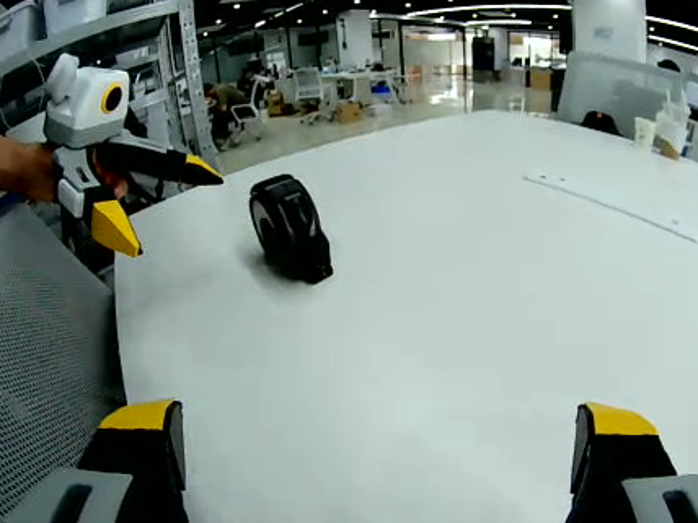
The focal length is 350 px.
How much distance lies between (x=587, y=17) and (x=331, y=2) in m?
4.03

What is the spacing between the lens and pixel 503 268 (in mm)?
296

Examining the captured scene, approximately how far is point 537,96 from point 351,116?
299.9 cm

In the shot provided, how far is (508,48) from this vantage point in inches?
170.89

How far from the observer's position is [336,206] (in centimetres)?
44.8

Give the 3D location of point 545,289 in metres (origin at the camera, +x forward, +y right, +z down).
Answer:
(0.262, 0.167, 0.026)

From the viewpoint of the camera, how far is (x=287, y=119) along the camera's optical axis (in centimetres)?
446.1

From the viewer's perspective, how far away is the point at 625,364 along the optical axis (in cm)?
17.9

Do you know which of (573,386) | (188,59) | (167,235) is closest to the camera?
(573,386)

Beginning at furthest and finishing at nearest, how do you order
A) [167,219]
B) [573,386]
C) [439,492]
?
1. [167,219]
2. [573,386]
3. [439,492]

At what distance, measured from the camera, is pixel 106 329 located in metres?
0.30

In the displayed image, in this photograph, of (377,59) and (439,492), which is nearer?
(439,492)

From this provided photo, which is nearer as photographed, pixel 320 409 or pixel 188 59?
pixel 320 409

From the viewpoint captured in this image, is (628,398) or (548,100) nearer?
(628,398)

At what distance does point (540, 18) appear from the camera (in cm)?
385.3

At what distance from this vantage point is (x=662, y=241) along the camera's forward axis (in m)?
0.29

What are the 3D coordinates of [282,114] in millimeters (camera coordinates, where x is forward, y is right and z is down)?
(4593, -985, -2088)

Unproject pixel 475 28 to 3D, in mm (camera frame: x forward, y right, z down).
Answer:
(4342, 1967, -3737)

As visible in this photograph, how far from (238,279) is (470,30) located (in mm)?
5809

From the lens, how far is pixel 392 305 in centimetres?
27.5

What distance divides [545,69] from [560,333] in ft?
18.93

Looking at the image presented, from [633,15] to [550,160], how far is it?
4.78m

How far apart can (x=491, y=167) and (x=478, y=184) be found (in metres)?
0.09
